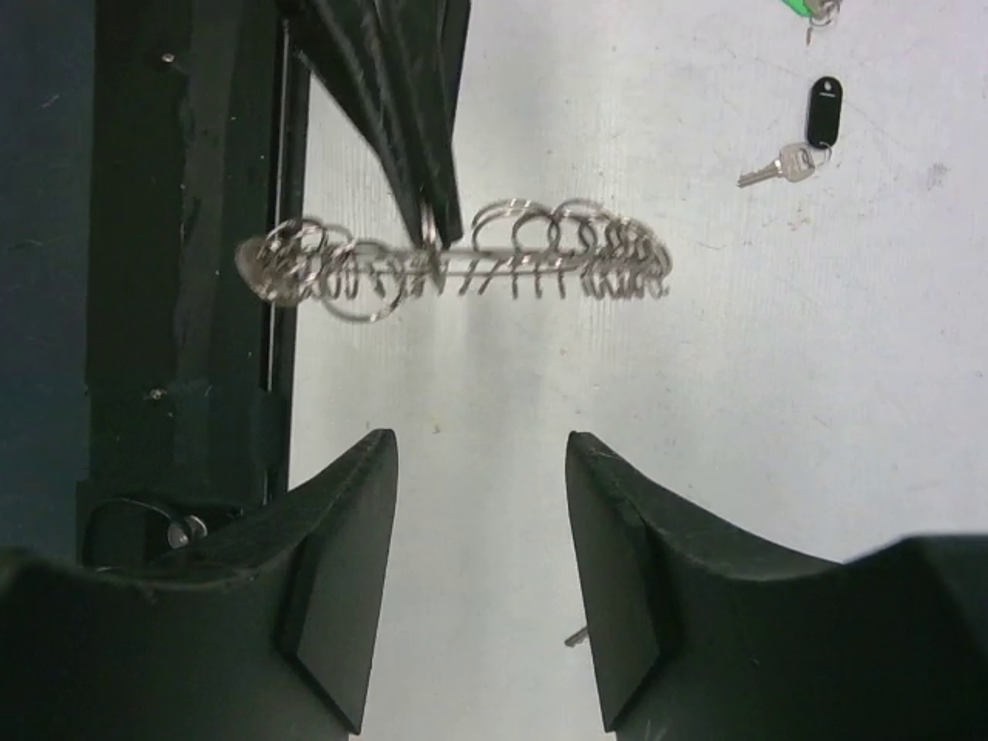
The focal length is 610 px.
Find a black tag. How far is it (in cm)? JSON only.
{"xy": [828, 93], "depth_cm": 41.1}
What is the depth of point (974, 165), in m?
0.412
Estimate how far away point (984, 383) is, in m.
0.419
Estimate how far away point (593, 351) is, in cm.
43.0
